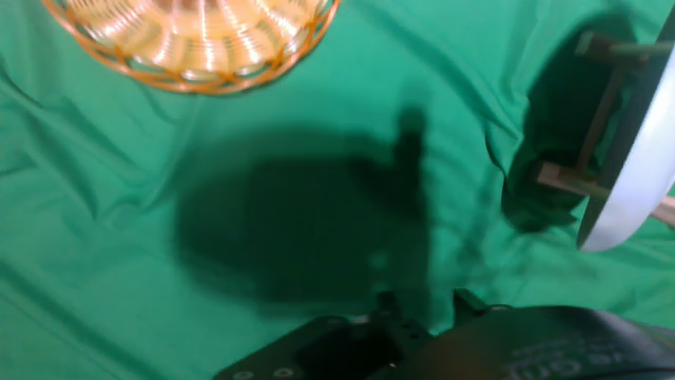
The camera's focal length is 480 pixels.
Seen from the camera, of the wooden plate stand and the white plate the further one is the wooden plate stand.
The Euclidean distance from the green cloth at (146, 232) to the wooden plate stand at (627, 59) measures 42 centimeters.
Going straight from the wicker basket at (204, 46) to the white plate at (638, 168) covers 30 centimeters.
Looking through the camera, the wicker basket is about 36 centimeters away.
